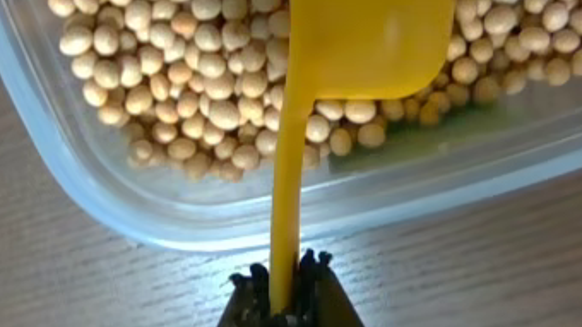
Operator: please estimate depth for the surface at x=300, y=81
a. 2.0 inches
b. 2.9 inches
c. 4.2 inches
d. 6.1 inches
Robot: c.
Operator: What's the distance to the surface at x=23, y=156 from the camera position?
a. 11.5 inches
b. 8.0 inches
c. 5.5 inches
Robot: b.
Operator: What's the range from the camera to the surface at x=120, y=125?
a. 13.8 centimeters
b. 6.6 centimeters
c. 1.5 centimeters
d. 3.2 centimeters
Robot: a.
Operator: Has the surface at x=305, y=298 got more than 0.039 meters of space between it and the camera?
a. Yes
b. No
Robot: a.
